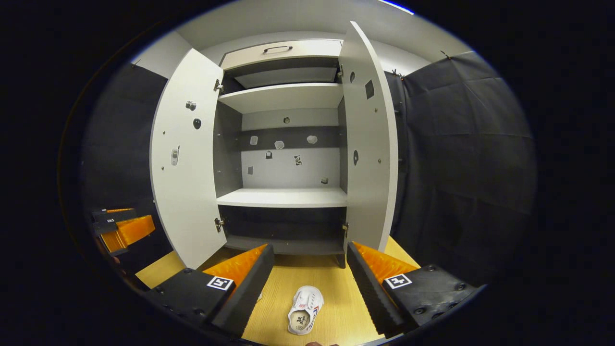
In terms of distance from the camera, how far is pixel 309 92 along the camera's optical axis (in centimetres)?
50.7

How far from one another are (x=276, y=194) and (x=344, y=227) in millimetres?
296

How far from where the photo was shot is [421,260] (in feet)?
2.22

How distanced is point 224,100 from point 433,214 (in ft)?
4.29

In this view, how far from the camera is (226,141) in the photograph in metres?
0.58

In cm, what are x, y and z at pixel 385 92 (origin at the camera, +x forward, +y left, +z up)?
(18.4, -12.1, 15.1)

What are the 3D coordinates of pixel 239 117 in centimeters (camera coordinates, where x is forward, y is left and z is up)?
(67.5, 35.8, 34.6)

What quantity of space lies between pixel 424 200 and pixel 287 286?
96.0 centimetres

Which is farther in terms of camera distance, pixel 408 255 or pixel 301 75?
pixel 301 75

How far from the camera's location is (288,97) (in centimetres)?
55.7

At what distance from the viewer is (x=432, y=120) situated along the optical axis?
2.276 ft

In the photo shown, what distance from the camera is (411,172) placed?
91.9 cm

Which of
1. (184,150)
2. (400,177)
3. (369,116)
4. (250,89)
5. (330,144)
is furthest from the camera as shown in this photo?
(400,177)

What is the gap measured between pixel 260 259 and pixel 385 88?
0.988 ft

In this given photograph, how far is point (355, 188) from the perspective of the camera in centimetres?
37.3

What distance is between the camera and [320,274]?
471mm

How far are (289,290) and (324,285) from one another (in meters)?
0.12

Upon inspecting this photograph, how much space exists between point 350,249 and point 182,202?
423 millimetres

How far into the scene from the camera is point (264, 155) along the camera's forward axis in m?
0.74

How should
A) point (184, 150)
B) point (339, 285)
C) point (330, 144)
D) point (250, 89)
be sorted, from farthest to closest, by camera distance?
point (330, 144) → point (250, 89) → point (339, 285) → point (184, 150)

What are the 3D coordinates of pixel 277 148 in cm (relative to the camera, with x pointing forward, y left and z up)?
(73.5, 15.4, 15.8)

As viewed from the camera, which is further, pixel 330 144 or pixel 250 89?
pixel 330 144

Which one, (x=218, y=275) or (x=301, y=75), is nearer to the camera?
(x=218, y=275)
